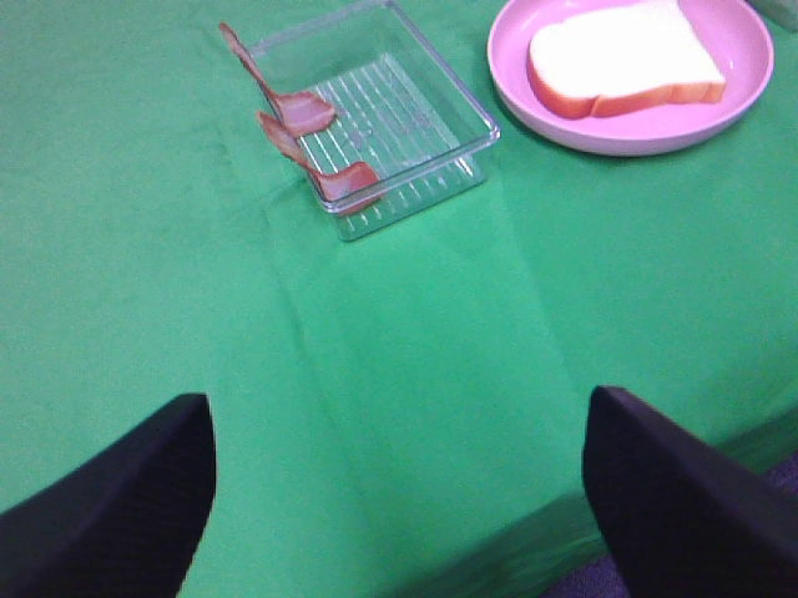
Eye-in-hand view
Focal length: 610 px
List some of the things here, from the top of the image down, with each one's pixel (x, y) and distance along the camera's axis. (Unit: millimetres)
1. pink plate: [736, 36]; 489 mm
2. bread slice: [644, 54]; 477 mm
3. clear plastic container: [403, 111]; 508 mm

